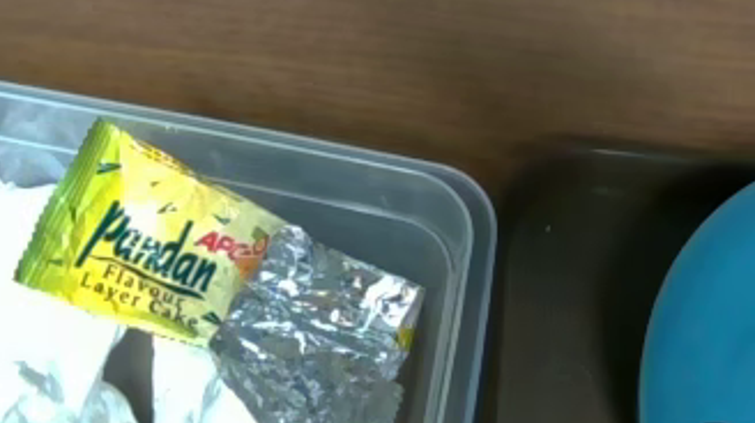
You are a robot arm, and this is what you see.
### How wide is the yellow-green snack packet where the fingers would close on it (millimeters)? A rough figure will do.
63 mm.

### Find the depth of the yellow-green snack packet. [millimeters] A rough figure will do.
241 mm.

